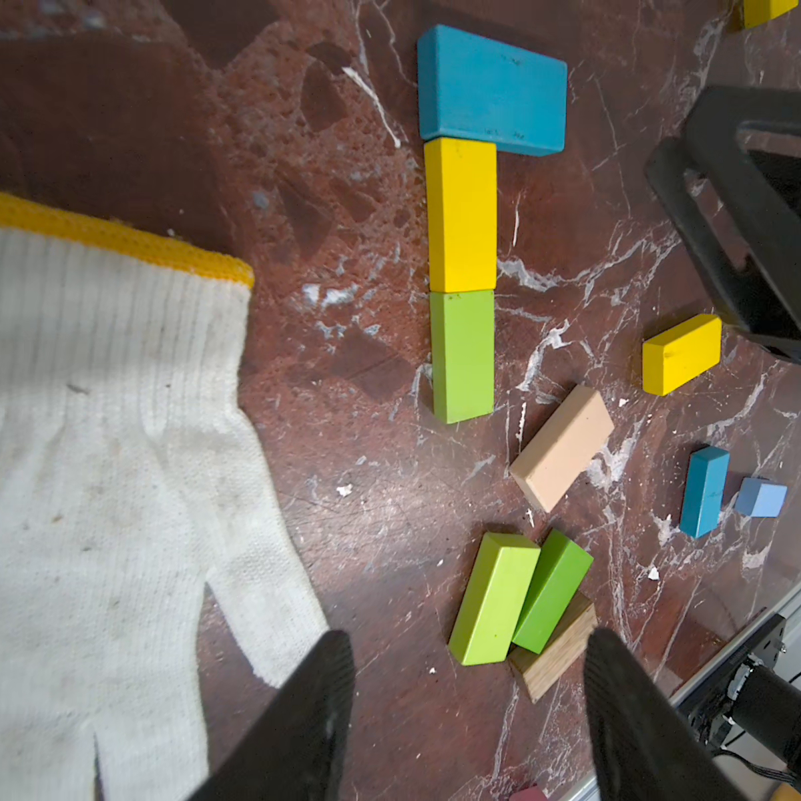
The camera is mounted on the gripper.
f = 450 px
In the plane perpendicular to the gripper's axis, the tool must move to align with the white knitted glove by 113 millimetres left and 14 millimetres up.
Between the plain wood block at column 559, row 454 and the blue brick at column 705, row 476, the end-of-arm tool is nearest to the plain wood block.
Depth-wise, along the approach, the white knitted glove lies in front of the fingers by 37 millimetres.
